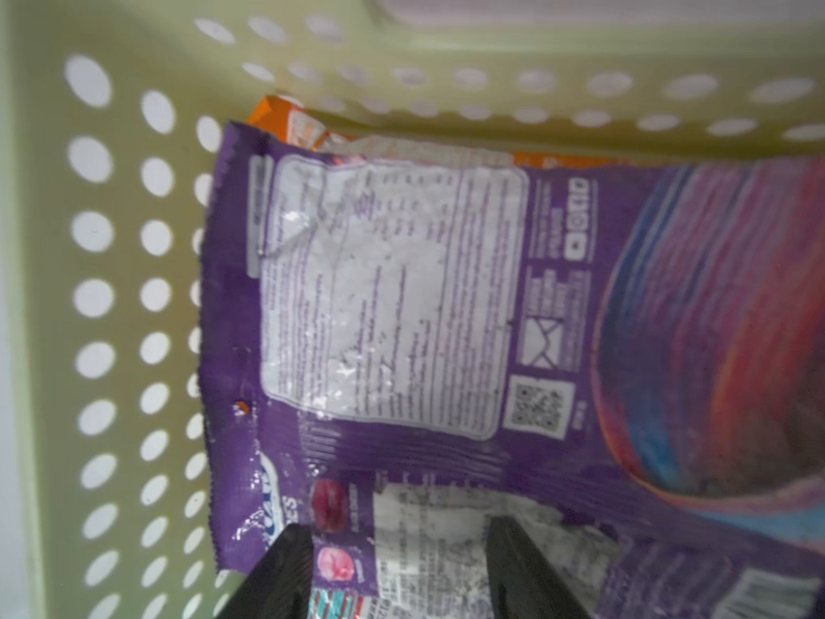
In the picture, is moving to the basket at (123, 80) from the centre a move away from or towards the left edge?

Towards

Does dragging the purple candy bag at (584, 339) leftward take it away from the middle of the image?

No

